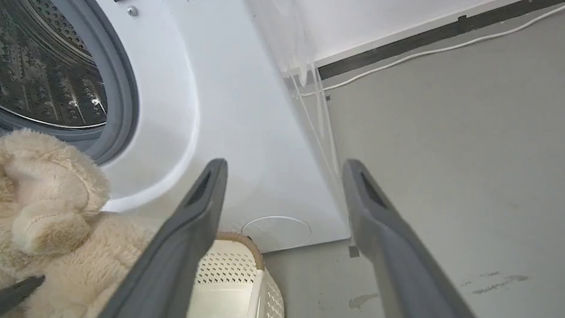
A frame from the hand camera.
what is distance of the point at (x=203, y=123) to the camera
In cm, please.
roughly 31.3 cm
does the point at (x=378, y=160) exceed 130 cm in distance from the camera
no
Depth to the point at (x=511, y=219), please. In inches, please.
roughly 18.2 in
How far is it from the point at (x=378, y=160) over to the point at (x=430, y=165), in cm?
roughly 9.9 cm
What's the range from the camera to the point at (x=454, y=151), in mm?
roughly 576 mm
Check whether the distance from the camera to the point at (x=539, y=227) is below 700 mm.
yes
